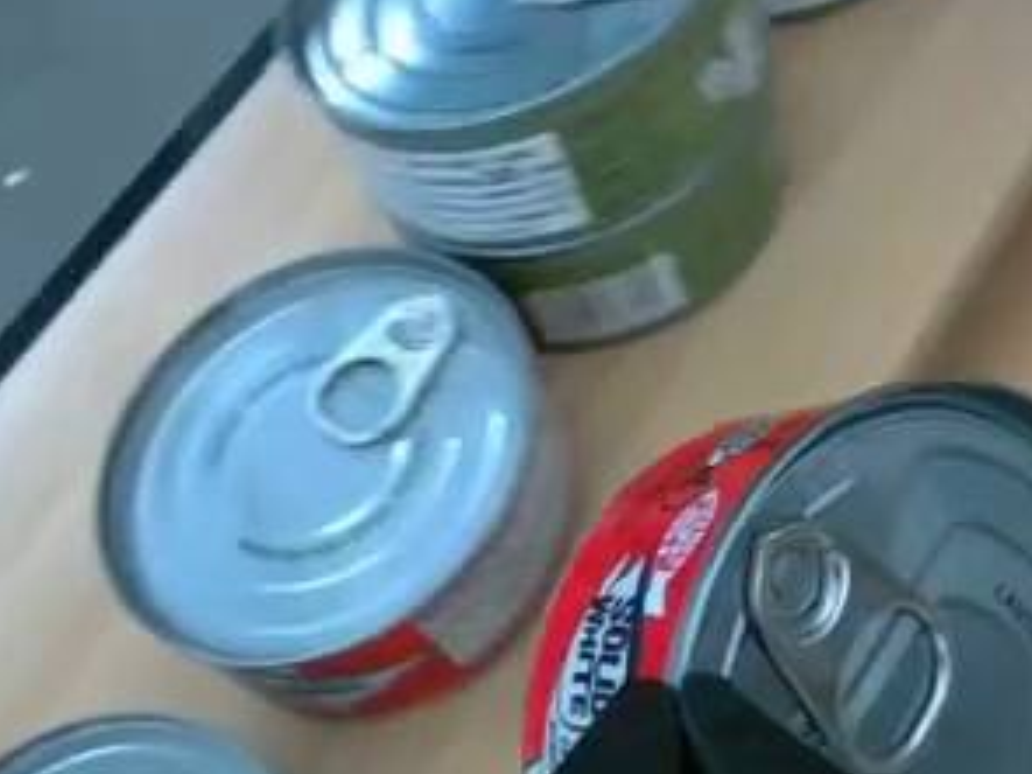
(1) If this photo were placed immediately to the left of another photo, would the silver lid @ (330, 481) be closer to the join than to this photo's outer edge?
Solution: no
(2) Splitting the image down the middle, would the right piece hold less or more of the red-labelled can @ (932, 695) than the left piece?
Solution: more
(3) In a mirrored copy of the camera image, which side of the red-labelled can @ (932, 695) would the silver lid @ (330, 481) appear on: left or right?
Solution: right
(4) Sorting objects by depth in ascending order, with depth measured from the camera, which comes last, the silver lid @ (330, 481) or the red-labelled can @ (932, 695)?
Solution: the silver lid
